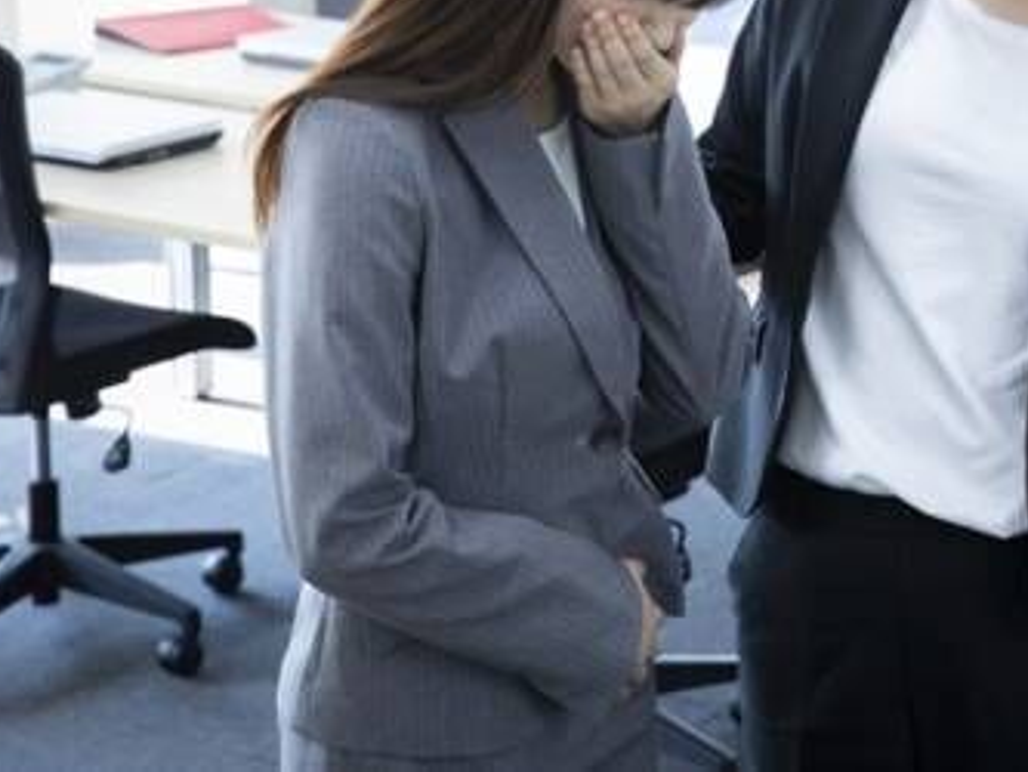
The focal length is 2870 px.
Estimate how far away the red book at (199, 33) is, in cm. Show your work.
Opposite edges: (99, 36), (280, 19)
Actual span ≈ 33.8 cm
Apparent span = √((280 - 99)² + (36 - 19)²) = 182 px
Distance from the camera = focal length · actual span / apparent span = 2870 · 33.8 / 182 = 533.0 cm
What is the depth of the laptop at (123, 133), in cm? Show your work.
Opposite edges: (26, 128), (223, 128)
Actual span ≈ 31.0 cm
Apparent span = 223 - 26 = 197 px
Distance from the camera = focal length · actual span / apparent span = 2870 · 31.0 / 197 = 451.6 cm
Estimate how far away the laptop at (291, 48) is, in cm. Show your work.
Opposite edges: (237, 44), (336, 44)
Actual span ≈ 17.9 cm
Apparent span = 336 - 237 = 99 px
Distance from the camera = focal length · actual span / apparent span = 2870 · 17.9 / 99 = 518.9 cm
